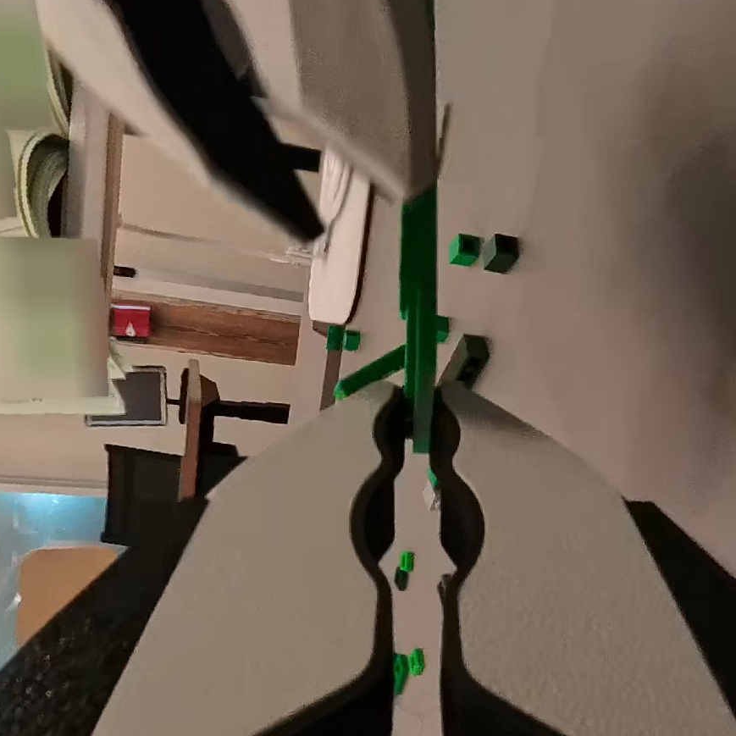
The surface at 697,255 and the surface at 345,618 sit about 0.110 m from each other.
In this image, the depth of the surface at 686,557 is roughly 0.082 m.
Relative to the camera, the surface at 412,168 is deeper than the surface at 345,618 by 0.024 m.
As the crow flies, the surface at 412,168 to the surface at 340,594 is 0.059 m.
